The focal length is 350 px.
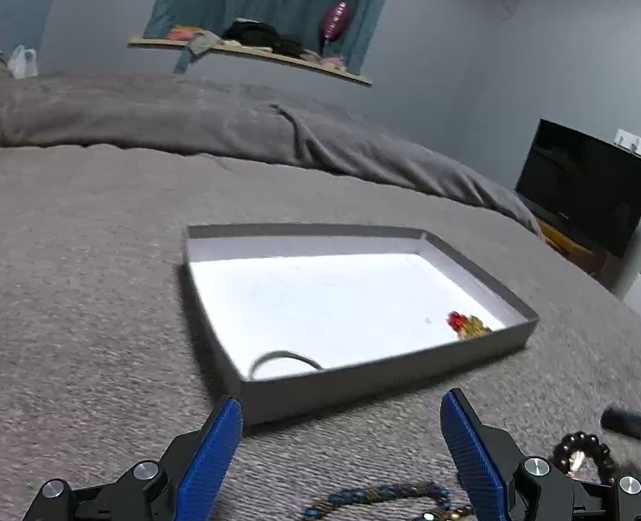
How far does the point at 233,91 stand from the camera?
3.581ft

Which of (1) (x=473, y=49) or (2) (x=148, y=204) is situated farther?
(1) (x=473, y=49)

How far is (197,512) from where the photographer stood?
6.5cm

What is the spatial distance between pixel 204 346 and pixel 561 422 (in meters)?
0.28

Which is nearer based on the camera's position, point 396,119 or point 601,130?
point 601,130

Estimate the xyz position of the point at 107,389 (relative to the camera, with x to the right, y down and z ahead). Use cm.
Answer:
(-12.5, 6.9, 16.6)

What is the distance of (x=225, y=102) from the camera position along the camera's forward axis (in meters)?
0.76

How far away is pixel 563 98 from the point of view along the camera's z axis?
4.957 feet

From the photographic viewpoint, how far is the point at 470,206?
0.86m

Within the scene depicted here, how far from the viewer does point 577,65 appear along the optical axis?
1.38m

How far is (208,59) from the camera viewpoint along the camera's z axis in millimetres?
1876

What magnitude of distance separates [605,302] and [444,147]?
7.524ft

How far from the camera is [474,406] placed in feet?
0.69

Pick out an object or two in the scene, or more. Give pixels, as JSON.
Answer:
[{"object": "ring-shaped bangle", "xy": [285, 361]}]

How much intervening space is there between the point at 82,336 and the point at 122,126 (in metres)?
0.61

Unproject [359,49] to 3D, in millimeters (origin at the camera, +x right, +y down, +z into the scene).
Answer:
(242, -1477, 2119)

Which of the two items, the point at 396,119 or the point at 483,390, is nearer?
the point at 483,390

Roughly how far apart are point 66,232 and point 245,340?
0.25 m
